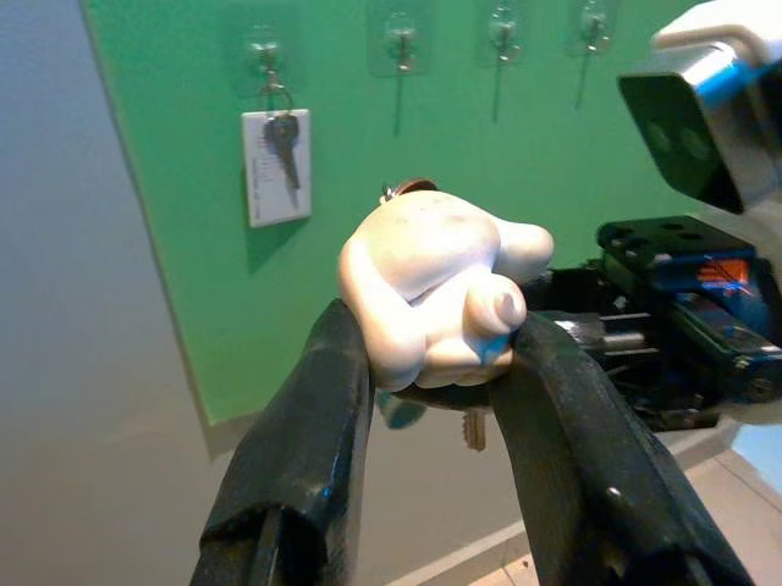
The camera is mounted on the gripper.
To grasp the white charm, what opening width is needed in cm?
3.6 cm
